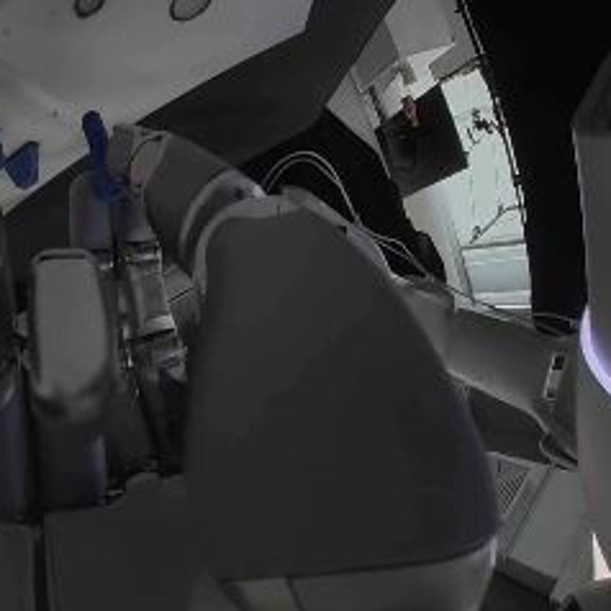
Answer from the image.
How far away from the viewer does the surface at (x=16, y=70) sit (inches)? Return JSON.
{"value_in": 3.7}
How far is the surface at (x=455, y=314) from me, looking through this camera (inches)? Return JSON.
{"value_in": 21.0}
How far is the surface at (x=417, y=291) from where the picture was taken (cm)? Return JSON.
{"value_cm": 55.8}
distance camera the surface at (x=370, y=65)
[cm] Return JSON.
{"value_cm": 146.5}
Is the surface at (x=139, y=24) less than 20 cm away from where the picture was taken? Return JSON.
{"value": true}
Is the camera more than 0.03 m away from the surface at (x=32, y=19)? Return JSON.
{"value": true}
